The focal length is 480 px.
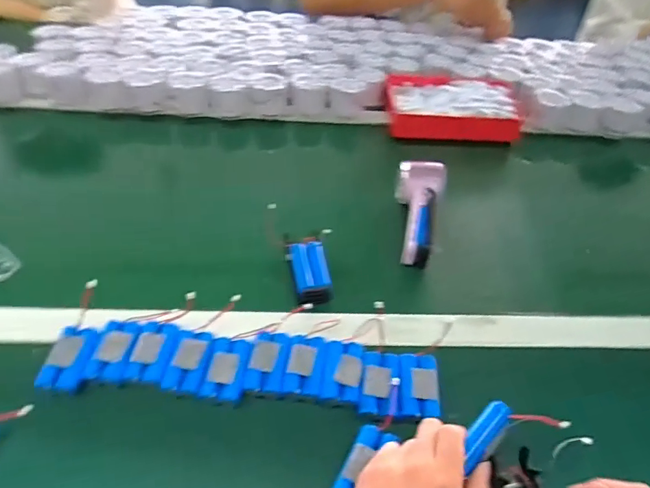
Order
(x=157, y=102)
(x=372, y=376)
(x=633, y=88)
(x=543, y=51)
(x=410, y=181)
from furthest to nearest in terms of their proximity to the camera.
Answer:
(x=543, y=51) > (x=633, y=88) > (x=157, y=102) > (x=410, y=181) > (x=372, y=376)

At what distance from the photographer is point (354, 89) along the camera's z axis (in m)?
0.793

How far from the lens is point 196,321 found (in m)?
0.474

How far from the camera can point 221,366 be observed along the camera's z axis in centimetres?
44.0

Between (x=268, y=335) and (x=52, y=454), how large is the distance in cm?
21.4

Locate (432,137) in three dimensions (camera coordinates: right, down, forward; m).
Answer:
(0.178, -0.172, 0.795)

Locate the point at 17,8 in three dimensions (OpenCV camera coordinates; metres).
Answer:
(-0.661, -0.501, 1.100)

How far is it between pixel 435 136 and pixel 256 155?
0.316 meters

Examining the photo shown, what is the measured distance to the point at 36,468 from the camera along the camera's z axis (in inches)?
15.86

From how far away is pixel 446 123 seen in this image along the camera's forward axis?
2.551 feet

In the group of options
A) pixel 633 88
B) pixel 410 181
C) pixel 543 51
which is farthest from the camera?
pixel 543 51

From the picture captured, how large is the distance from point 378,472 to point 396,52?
0.774 metres

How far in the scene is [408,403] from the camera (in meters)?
0.424

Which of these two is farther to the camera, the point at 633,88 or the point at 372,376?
the point at 633,88

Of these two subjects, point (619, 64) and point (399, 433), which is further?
point (619, 64)

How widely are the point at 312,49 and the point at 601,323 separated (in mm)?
672

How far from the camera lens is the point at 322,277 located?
52.9 centimetres

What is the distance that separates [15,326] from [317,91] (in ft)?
1.775

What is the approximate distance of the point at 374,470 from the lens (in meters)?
0.334

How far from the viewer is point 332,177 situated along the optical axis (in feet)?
2.955

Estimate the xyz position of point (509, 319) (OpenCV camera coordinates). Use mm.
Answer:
(203, 83, 513)

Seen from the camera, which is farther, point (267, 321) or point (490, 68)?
point (490, 68)

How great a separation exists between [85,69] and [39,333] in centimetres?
44.4
